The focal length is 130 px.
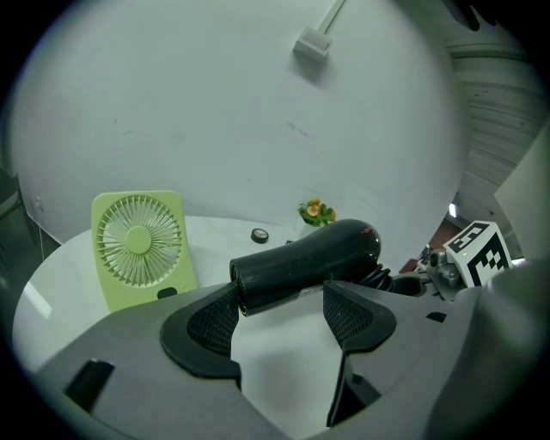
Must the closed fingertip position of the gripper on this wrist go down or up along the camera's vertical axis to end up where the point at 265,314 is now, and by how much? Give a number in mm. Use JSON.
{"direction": "down", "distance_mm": 102}

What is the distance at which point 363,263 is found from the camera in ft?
0.36

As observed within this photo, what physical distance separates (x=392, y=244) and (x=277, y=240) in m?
0.84

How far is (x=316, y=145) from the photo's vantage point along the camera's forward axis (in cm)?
33.9

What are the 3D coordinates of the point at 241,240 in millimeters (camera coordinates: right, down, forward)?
(-95, 52, 321)

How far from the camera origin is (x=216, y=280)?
206mm

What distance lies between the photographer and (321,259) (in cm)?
10.0

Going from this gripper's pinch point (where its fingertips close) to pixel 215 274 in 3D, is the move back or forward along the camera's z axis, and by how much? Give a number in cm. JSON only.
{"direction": "forward", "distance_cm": 10.5}

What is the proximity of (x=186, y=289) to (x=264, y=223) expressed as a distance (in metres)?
0.30

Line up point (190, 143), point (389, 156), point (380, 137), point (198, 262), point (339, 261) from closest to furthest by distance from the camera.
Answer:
1. point (339, 261)
2. point (198, 262)
3. point (190, 143)
4. point (380, 137)
5. point (389, 156)

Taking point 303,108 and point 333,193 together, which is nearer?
point 303,108

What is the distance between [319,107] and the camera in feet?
0.93

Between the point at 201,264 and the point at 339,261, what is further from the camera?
the point at 201,264

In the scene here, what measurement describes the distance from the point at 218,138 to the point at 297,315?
42.9 cm

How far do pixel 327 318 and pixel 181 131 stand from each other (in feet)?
1.46

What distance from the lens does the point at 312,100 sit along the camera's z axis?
0.27 metres

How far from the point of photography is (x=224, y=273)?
0.737 feet

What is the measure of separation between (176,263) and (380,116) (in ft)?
2.17

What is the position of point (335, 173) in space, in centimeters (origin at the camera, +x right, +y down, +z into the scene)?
(18.6, -15.3, 39.3)

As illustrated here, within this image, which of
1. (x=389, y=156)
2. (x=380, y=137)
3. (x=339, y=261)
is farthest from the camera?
(x=389, y=156)

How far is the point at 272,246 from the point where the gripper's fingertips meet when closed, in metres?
0.24

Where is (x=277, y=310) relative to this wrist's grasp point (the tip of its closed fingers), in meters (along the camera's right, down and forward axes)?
(-0.011, 0.103, 0.088)

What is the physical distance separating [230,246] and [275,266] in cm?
22.9

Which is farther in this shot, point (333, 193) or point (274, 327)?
point (333, 193)

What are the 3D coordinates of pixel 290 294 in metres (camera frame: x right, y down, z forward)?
(0.008, 0.055, 0.088)

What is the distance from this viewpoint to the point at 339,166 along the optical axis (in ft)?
1.26

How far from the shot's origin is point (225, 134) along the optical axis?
281mm
